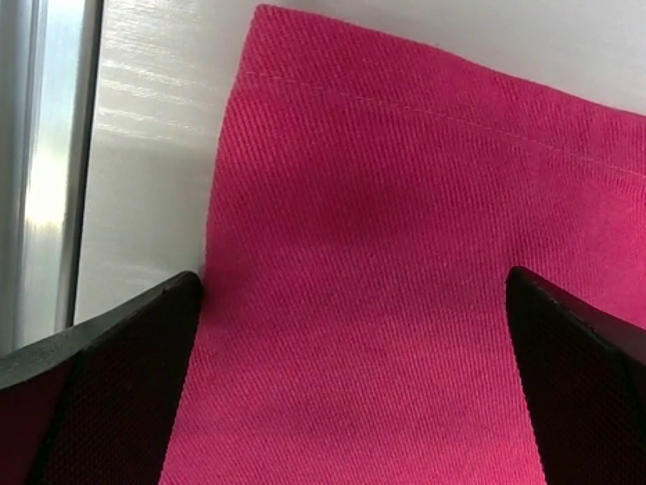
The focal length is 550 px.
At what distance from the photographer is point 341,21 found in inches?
5.15

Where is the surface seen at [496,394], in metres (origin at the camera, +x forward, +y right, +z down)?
(0.187, 0.060, 0.052)

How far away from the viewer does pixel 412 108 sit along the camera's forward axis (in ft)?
0.466

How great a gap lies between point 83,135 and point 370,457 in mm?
138

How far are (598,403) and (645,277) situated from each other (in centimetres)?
10.6

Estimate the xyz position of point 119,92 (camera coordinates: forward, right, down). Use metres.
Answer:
(0.132, -0.049, -0.036)

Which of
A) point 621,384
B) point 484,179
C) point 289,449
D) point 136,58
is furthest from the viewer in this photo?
point 289,449

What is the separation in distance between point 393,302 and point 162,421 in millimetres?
73

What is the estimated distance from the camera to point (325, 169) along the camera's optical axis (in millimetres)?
144

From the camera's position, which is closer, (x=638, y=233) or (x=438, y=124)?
(x=438, y=124)

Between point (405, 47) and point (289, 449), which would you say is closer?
point (405, 47)

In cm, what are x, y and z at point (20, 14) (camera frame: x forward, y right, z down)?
(12.1, -6.8, -5.1)

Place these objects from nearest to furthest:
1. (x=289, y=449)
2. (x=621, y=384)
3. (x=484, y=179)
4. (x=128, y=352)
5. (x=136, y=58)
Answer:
(x=621, y=384), (x=128, y=352), (x=136, y=58), (x=484, y=179), (x=289, y=449)

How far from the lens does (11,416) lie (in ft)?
0.238

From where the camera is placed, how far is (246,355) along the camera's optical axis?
0.543ft

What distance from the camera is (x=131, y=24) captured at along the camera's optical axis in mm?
126

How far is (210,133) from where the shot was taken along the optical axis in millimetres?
139

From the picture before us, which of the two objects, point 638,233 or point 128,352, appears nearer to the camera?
point 128,352

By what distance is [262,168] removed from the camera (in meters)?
0.141

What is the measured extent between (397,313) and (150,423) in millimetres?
79

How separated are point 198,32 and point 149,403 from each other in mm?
85

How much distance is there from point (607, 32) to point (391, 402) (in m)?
0.130

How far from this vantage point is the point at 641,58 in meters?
0.146
